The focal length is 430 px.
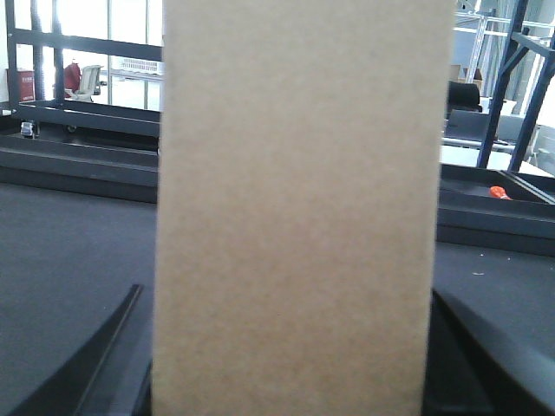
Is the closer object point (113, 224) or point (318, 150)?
point (318, 150)

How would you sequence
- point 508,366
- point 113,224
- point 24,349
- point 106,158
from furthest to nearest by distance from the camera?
point 106,158 > point 113,224 > point 24,349 > point 508,366

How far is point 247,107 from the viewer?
0.086 meters

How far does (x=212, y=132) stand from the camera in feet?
0.283

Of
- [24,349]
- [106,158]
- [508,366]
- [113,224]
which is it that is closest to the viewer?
[508,366]

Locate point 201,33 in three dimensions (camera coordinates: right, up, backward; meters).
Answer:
(-0.015, 0.031, -0.085)

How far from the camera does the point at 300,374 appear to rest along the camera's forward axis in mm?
88

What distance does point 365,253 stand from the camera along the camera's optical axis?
87 mm

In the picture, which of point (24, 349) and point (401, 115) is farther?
point (24, 349)

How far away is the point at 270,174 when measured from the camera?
87 millimetres

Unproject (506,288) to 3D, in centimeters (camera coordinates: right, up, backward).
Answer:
(41.7, -17.2, -78.4)

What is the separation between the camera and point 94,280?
0.671m

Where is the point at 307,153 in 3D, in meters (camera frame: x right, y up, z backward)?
(0.006, 0.008, -0.086)

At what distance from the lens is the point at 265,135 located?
0.086 m

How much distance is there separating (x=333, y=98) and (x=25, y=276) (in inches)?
28.53

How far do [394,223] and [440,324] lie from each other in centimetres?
2.9

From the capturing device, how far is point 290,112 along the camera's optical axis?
0.281 ft

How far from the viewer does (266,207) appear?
8.7cm

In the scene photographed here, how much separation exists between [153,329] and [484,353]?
0.065m

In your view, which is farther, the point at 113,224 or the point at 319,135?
the point at 113,224

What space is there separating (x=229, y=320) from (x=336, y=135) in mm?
43

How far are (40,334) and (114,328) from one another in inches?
21.37
